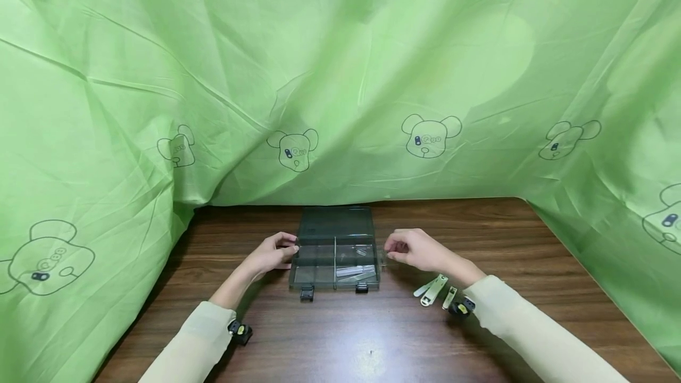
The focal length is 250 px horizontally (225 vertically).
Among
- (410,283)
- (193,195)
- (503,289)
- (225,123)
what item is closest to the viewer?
(503,289)

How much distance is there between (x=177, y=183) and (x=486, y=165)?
30.19 inches

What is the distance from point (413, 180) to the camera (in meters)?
0.634

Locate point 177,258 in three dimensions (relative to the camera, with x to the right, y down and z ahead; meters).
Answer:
(-0.414, 0.189, 0.620)

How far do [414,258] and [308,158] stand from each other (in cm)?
31.5

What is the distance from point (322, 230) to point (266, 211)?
20.8cm

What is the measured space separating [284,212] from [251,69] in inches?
17.81

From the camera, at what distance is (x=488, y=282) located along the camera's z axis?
0.398m

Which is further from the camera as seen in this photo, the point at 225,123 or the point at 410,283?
the point at 410,283

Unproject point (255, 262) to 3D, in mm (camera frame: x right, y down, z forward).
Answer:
(-169, 154, 479)

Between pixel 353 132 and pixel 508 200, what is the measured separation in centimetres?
55.8

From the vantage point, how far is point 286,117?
48.0 cm

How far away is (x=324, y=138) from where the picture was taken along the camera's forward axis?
519mm

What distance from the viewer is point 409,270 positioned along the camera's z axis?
57.1cm

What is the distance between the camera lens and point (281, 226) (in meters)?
0.713

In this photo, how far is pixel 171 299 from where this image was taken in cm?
54.6

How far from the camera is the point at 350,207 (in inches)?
29.13

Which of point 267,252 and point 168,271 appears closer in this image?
point 267,252

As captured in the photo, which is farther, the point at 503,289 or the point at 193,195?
the point at 193,195

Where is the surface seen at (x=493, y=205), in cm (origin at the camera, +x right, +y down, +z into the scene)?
(45.0, 4.9, 73.6)

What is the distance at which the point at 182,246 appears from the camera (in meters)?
0.646

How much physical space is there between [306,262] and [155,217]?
33.1 centimetres

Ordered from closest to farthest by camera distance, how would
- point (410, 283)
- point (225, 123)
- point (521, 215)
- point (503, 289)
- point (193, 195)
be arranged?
point (503, 289) → point (225, 123) → point (410, 283) → point (193, 195) → point (521, 215)
